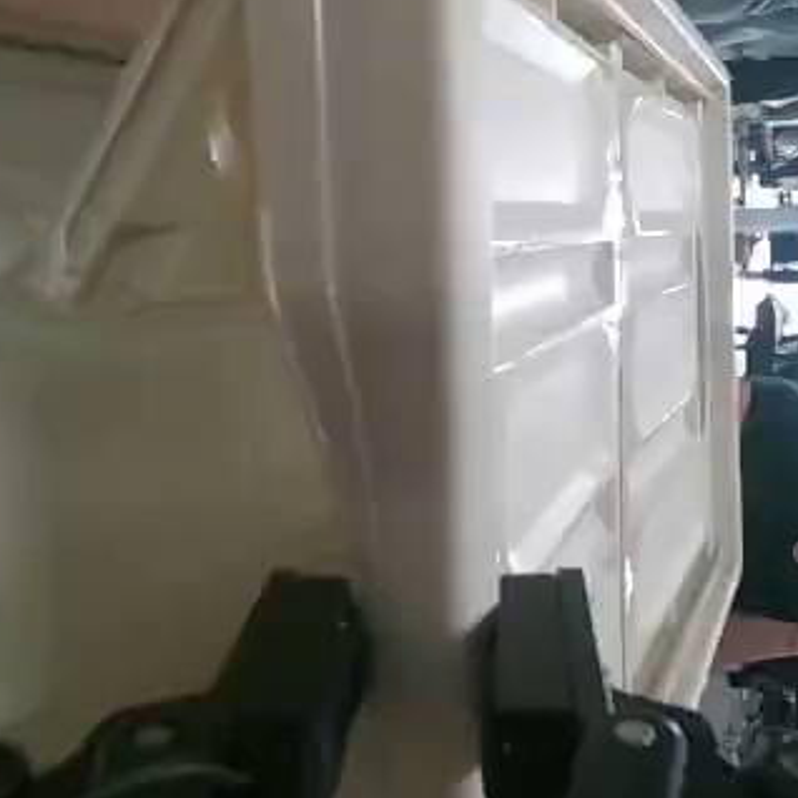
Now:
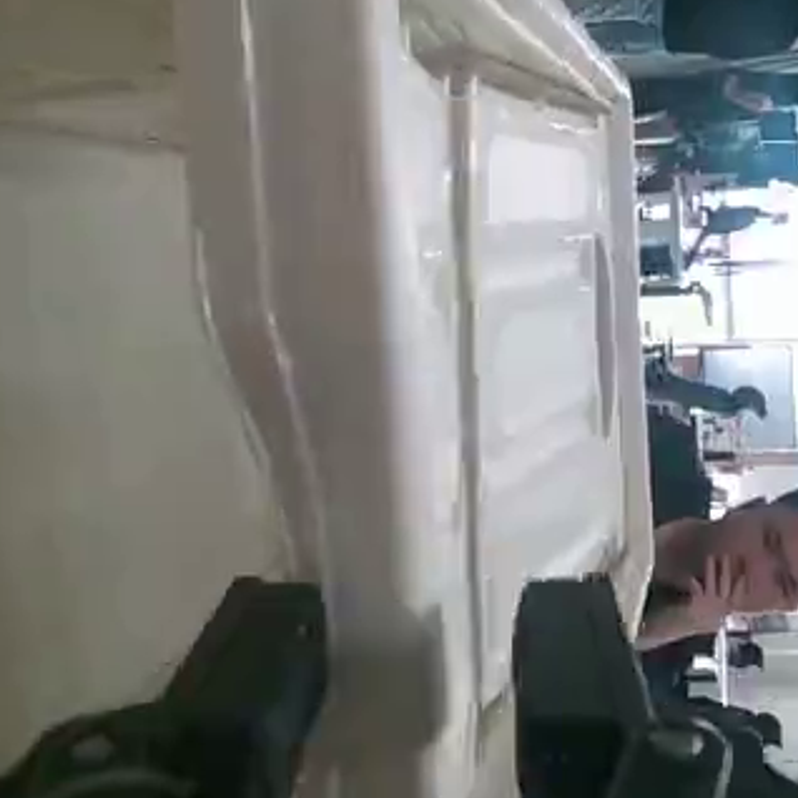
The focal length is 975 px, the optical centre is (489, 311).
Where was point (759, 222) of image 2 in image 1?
out of view
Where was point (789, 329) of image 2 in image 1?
out of view
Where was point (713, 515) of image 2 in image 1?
out of view
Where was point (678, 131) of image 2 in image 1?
out of view
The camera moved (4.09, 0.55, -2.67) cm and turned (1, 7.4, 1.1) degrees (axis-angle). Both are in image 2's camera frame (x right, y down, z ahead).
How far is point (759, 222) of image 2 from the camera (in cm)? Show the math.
Match in image 1: out of view, so can't triangulate
Depth by eye ~ 642.9 cm
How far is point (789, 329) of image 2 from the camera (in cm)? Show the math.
Match in image 1: out of view, so can't triangulate
Depth by eye ~ 648.6 cm
